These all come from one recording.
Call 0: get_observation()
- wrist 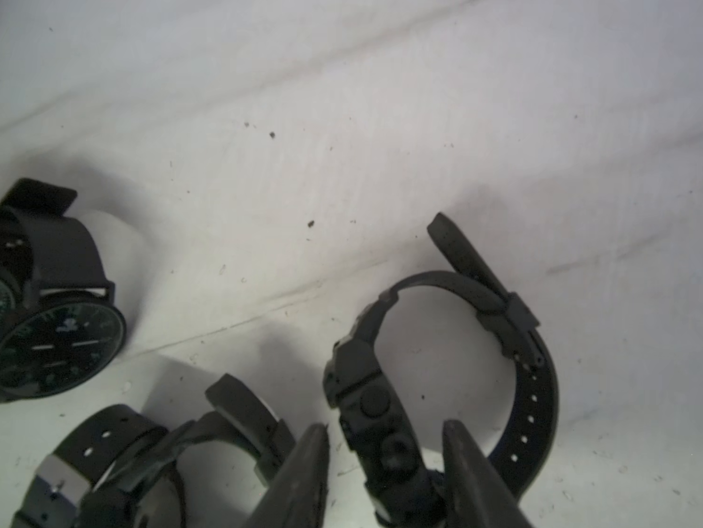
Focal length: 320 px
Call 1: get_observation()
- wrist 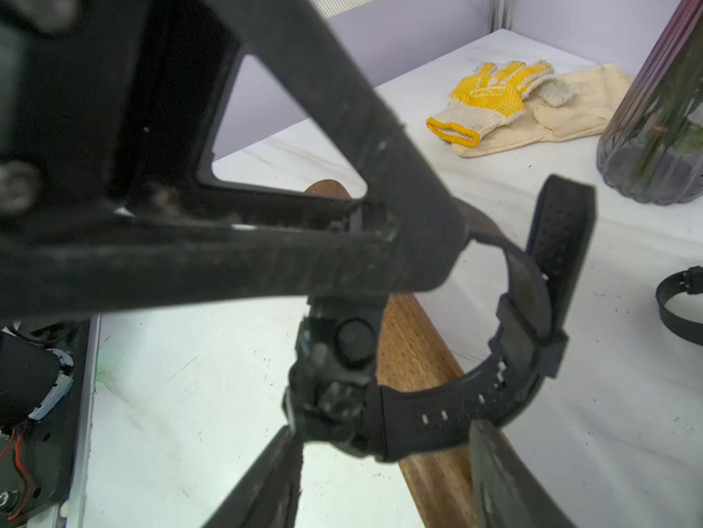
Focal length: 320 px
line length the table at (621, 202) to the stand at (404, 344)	27.8 cm
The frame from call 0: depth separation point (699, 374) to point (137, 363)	4.6 cm
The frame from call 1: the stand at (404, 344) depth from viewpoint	17.2 cm
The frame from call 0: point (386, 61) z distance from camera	14.1 cm
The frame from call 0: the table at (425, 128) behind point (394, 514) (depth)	5.5 cm
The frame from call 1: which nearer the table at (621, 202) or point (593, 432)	point (593, 432)
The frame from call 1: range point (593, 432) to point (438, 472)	13.5 cm
